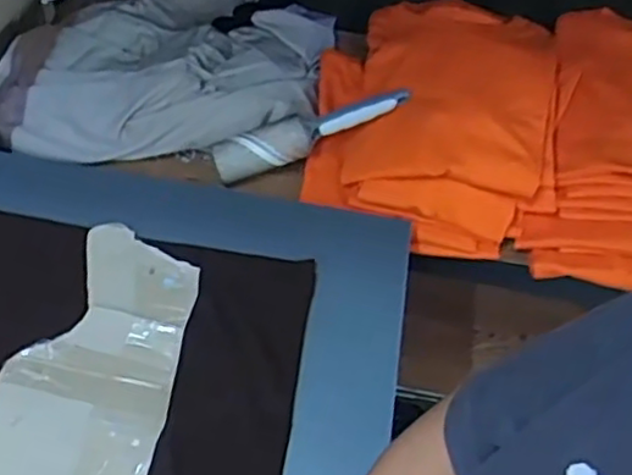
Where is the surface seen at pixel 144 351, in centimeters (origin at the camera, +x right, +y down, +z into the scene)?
(-15.2, 10.1, 68.6)

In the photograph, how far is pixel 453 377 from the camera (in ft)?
4.112

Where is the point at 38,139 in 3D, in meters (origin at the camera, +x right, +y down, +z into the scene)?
(-0.307, -0.108, 0.853)

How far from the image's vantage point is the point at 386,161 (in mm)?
835

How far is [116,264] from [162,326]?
0.284ft

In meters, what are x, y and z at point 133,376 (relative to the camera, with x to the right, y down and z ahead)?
(-0.160, 0.122, 0.675)

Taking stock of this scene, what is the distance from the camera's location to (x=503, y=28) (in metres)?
0.889

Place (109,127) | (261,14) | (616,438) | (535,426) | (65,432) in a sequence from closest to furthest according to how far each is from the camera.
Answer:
(616,438)
(535,426)
(65,432)
(109,127)
(261,14)

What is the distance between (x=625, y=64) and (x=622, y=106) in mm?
60

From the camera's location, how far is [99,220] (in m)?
0.763

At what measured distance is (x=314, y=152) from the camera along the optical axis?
0.882 m

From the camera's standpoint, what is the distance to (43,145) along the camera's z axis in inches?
33.60

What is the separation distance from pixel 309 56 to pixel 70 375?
495 mm

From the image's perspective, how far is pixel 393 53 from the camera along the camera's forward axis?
0.895 meters

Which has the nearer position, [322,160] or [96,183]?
[96,183]

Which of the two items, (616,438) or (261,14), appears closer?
(616,438)

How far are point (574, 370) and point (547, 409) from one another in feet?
0.081

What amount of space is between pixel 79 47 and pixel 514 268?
0.561 meters

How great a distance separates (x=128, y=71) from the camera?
930 millimetres

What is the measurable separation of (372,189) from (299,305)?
0.174 m

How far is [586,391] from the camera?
0.390 metres

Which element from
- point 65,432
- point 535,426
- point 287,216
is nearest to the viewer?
point 535,426
